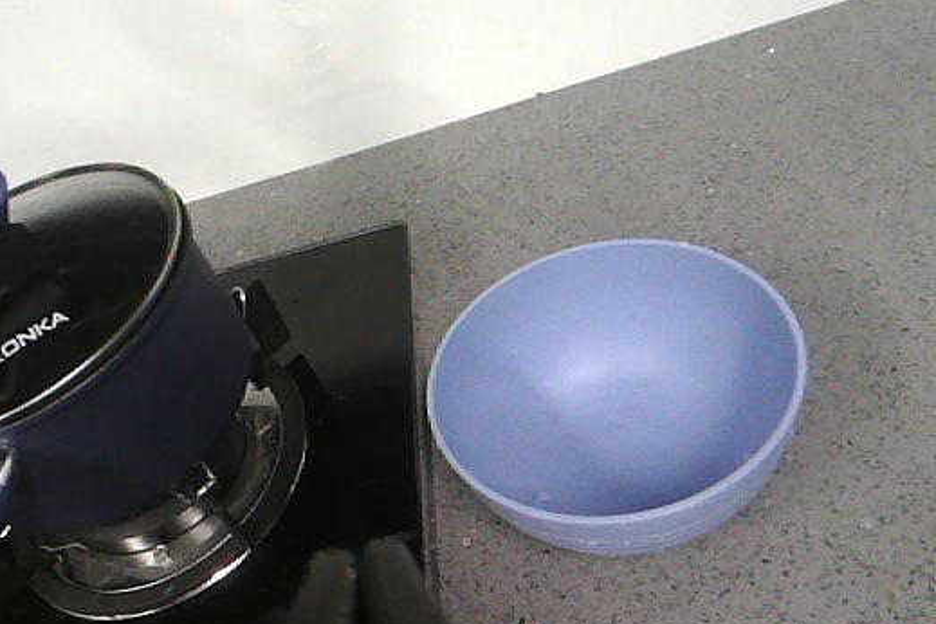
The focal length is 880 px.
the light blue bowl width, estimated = 14.9 centimetres.
